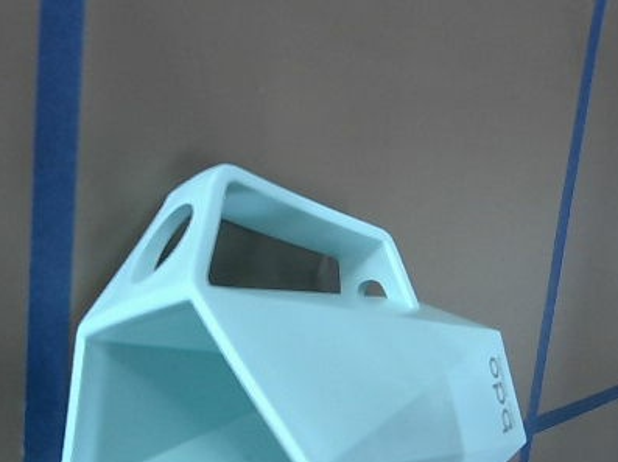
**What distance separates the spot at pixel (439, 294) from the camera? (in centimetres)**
around 27.5 cm

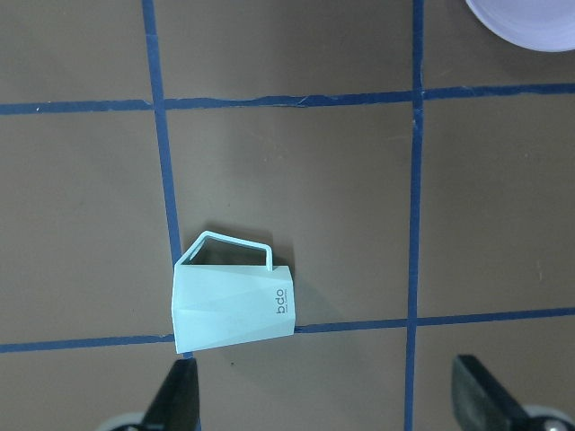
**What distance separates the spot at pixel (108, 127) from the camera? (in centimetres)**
around 38.6 cm

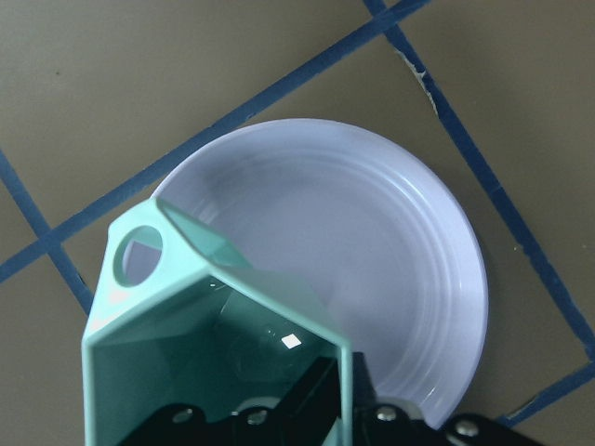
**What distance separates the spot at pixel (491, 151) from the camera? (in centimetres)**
around 25.0 cm

